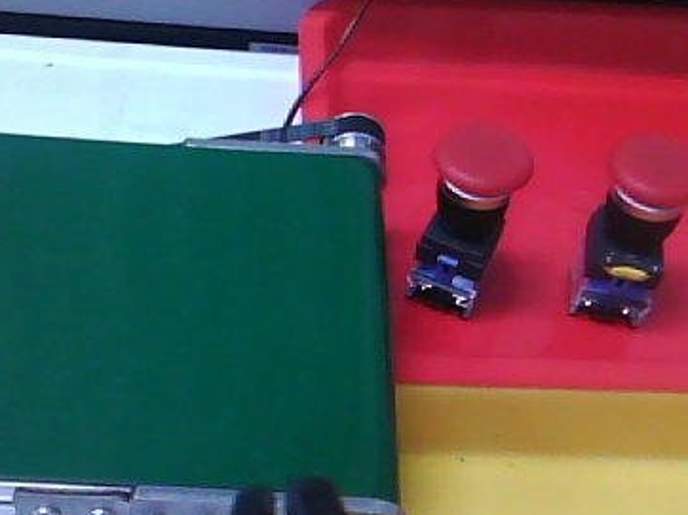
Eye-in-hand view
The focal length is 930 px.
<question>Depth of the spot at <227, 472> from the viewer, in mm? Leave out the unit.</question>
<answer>267</answer>
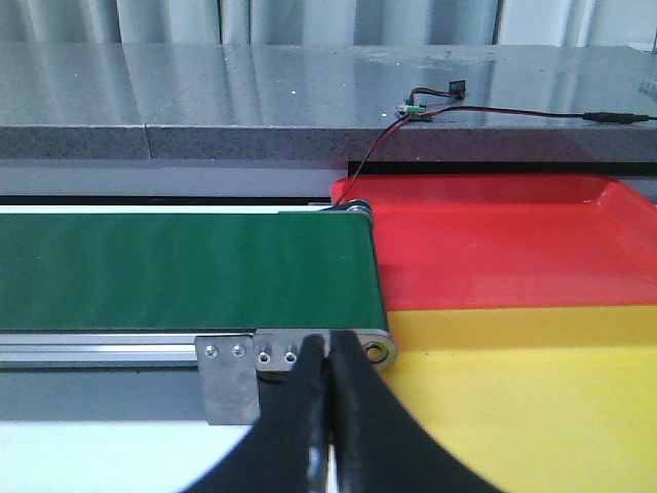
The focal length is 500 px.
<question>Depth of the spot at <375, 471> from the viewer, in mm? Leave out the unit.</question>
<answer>64</answer>
